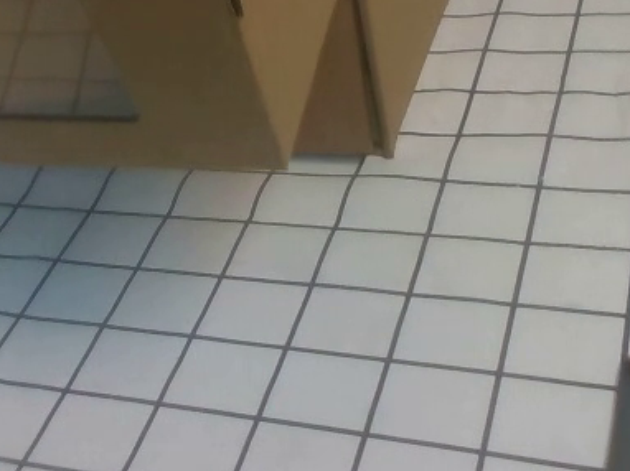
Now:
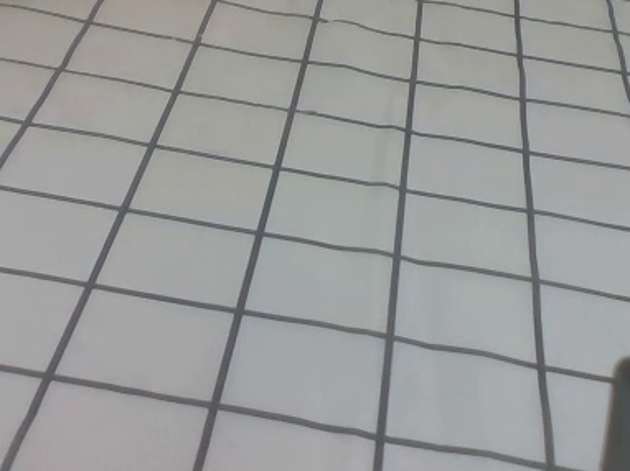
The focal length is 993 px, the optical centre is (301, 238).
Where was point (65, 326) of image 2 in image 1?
out of view
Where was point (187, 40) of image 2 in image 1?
[530, 185]
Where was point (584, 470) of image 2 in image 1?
out of view
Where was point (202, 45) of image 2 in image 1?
[544, 188]
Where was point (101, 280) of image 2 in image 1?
[491, 447]
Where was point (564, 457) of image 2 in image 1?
out of view
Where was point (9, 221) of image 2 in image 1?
[410, 394]
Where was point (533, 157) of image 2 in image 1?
out of view
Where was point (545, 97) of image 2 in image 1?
out of view
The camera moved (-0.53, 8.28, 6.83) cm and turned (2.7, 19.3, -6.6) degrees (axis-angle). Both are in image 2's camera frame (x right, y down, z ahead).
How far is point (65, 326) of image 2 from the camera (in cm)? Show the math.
Same point in image 1: out of view, so can't triangulate
Depth ≈ 28.2 cm
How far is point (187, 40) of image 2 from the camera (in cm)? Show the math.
Same point in image 1: (530, 185)
Lens distortion: small
Without the rotation = (530, 185) rotated by (-2.7, -19.3, 6.6) degrees = (194, 240)
Disparity in y = 240 − 40 = 200 px
Pixels from centre = 240 − 238 = 2 px
Depth = (focal length × move down − pixels from centre × move ahead) / disparity = (993 × 8.28 − 2 × 6.83) / 200 = (8222.04 − 13.66) / 200 = 8208.38 / 200 = 41.0 cm
